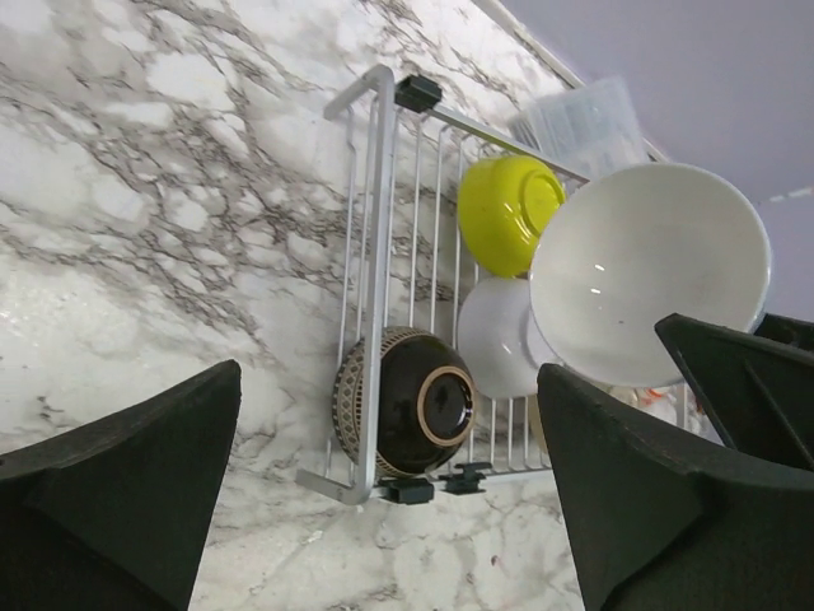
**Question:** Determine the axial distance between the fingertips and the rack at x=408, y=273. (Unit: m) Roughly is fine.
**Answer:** About 0.24 metres.

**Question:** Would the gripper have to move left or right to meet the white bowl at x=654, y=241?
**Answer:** Right.

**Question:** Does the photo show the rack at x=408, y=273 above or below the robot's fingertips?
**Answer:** Above.

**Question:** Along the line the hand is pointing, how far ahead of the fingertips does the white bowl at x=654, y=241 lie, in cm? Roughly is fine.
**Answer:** About 11 centimetres.

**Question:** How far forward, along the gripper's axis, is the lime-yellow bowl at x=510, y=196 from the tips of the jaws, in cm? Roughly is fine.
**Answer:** About 26 centimetres.

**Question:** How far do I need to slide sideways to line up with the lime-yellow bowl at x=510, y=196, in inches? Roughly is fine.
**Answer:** Right by 4 inches.

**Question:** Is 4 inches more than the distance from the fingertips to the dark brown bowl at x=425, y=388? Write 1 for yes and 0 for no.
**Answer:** 0

